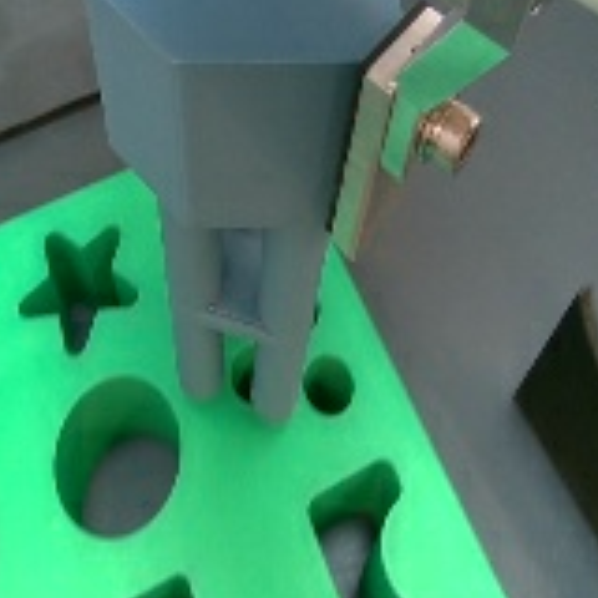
Assess if the spot at pixel (x=454, y=368) is at a larger distance from the camera than the spot at pixel (x=278, y=102).
=> Yes
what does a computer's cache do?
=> It keeps frequently used data close at hand so it can be accessed faster.
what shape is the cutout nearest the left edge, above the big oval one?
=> It's a five-pointed star.
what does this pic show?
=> A grey gripper is positioned over a green board with cutouts of various shapes.
How far is the spot at pixel (x=517, y=532) from the prongs at (x=259, y=360), in cm? Just the number.
=> 15.1
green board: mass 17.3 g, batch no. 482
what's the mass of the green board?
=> The green board's mass is 17.3 g.
So how much further back is the spot at pixel (x=517, y=532) than the prongs at (x=259, y=360), then, in cm? Just the number.
=> 7.9
Distance of the spot at pixel (x=91, y=495) from the lens, in cm? Just the number.
=> 26.9
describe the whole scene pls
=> A grey two-fingered gripper reaches down over a bright green board with several shaped holes cut through it. The board rests on a grey surface, and a metal bracket with a bolt is attached to the side of the gripper. A dark object is partly visible at the right edge.
